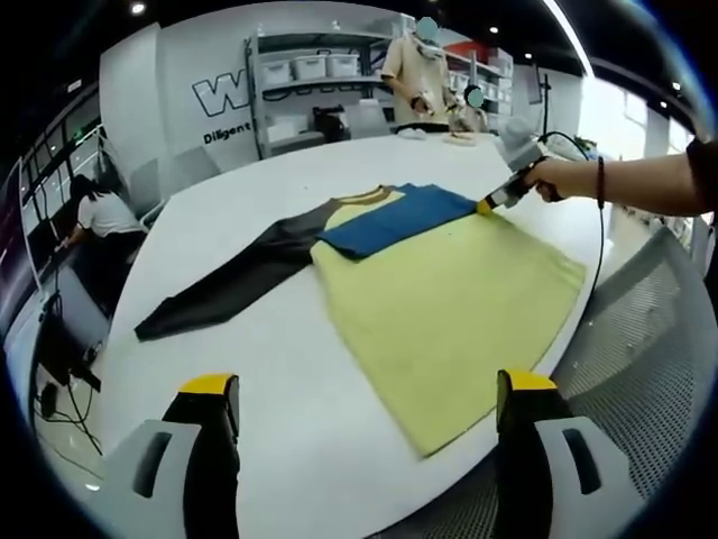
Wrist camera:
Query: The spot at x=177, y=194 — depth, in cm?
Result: roughly 76.8 cm
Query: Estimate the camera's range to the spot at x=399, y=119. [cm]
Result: roughly 136.6 cm
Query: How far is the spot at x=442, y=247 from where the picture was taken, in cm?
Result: roughly 32.4 cm
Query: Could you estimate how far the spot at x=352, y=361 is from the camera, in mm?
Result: roughly 203 mm
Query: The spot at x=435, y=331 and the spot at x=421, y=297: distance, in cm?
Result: roughly 4.9 cm
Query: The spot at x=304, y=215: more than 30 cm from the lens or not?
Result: yep
